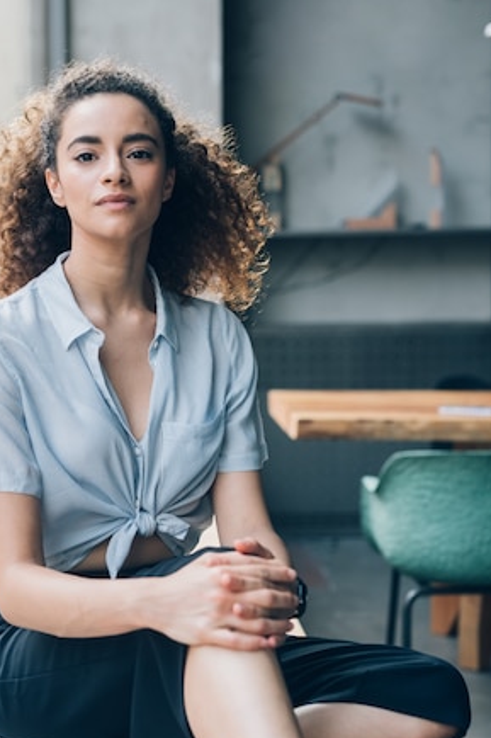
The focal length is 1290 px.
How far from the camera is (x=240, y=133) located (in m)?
5.38

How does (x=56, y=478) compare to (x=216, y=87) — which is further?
(x=216, y=87)

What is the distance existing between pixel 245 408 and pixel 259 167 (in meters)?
3.47

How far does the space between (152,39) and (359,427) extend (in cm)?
228

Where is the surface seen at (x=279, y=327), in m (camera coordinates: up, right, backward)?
(0.17, 0.14, -5.45)

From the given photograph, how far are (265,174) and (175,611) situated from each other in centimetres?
393

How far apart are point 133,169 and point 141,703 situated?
2.52ft

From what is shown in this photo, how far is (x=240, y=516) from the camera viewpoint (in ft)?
6.52

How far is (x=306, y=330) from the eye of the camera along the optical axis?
17.8 feet

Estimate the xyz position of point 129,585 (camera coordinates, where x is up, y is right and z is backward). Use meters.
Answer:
(-0.28, -0.15, -1.63)

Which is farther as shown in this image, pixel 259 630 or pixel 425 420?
pixel 425 420

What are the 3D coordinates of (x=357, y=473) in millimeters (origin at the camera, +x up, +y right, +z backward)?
(-440, 472, -5426)

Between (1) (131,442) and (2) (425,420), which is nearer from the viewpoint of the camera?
(1) (131,442)

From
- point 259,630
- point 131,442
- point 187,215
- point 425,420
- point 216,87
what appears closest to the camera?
point 259,630

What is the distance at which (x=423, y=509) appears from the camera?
313 cm

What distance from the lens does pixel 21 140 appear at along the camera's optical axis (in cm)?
214

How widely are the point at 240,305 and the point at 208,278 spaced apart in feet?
0.38

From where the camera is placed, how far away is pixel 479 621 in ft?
11.4

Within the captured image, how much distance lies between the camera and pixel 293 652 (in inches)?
74.3

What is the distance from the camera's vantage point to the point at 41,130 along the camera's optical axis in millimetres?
2049

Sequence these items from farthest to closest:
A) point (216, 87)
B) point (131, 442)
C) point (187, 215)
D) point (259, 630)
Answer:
point (216, 87) → point (187, 215) → point (131, 442) → point (259, 630)

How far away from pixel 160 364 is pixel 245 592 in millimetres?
487

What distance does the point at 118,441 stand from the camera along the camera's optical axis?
1.86m
